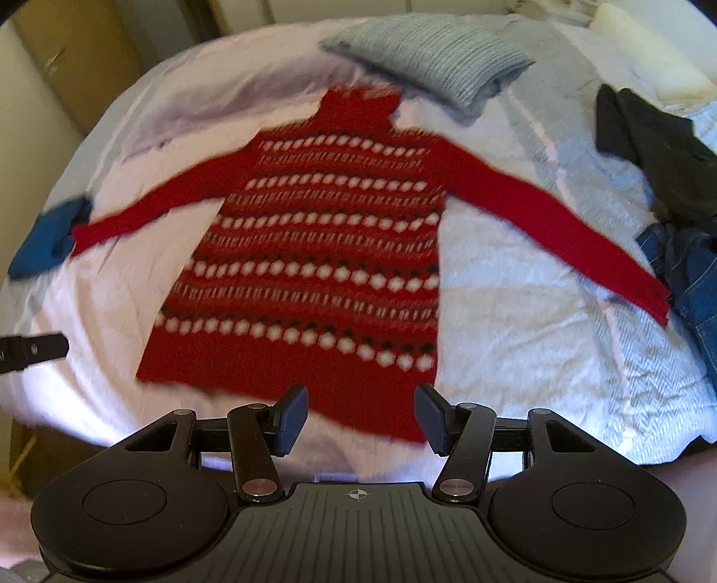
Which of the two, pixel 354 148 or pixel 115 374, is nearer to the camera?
pixel 115 374

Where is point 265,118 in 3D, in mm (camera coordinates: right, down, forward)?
(-199, -461, 678)

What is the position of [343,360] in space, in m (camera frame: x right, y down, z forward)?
(-0.009, 0.054, 0.393)

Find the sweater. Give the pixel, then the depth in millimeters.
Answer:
[323,250], 458 millimeters

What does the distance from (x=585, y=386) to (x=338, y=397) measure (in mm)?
300

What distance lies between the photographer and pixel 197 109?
68.7cm

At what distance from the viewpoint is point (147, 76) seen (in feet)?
3.039

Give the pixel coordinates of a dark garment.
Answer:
(654,148)

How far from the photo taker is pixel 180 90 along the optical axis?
667 mm

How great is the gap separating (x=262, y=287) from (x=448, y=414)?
0.389 meters

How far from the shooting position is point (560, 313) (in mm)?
378

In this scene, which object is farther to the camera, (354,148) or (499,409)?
(354,148)

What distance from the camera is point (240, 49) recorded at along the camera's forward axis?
710 millimetres

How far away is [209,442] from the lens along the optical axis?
0.269 ft

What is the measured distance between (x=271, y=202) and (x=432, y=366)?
0.367 m

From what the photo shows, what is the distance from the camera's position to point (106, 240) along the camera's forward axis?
0.580 meters

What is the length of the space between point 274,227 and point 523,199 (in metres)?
0.391

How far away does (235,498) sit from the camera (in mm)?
56

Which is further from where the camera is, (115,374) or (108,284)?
(108,284)
